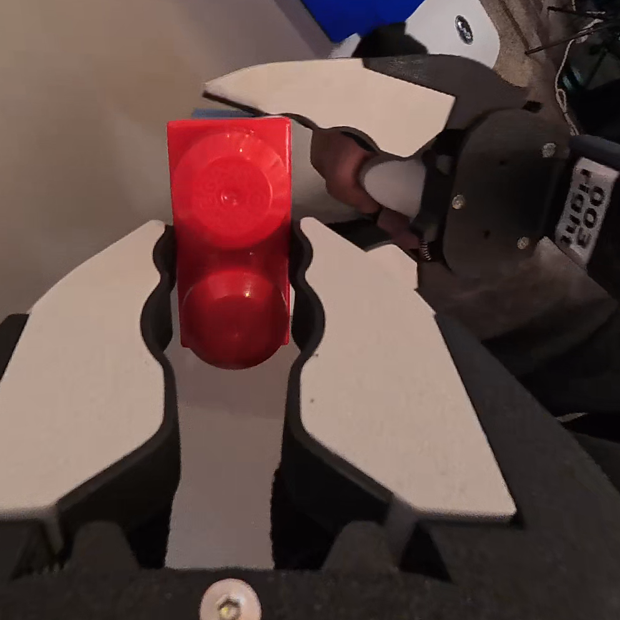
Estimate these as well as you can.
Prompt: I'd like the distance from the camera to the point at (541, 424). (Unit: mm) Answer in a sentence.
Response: The depth at the point at (541, 424) is 80 mm.

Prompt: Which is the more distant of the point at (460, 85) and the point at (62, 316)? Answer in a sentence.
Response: Of the two, the point at (460, 85) and the point at (62, 316), the farther is the point at (460, 85).

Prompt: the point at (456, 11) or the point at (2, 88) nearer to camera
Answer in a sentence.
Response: Between the point at (2, 88) and the point at (456, 11), the nearer to the camera turns out to be the point at (2, 88).

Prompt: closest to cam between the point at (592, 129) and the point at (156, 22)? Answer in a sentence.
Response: Of the point at (592, 129) and the point at (156, 22), the lower depth value goes to the point at (156, 22).

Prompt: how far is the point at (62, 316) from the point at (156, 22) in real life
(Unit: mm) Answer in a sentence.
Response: The actual distance between the point at (156, 22) and the point at (62, 316) is close to 286 mm.

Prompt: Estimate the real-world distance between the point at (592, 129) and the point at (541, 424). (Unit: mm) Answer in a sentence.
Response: The real-world distance between the point at (592, 129) and the point at (541, 424) is approximately 3428 mm.

